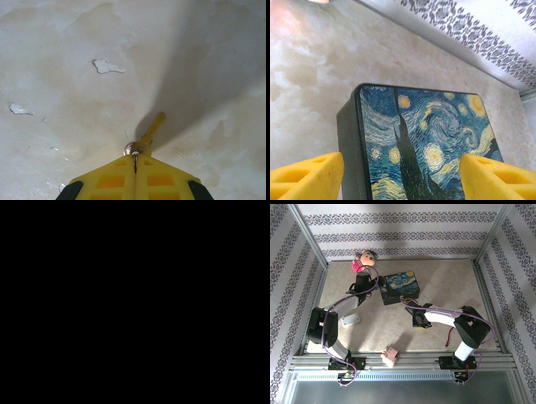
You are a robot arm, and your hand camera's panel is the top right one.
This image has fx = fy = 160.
Estimate the left/right move needed to align the gripper with the dark-blue starry-night box at (428, 125). I need it in millimetres. Answer: right 33 mm
How far from the camera would you say the dark-blue starry-night box at (428, 125) is in millimetres? Answer: 204 mm
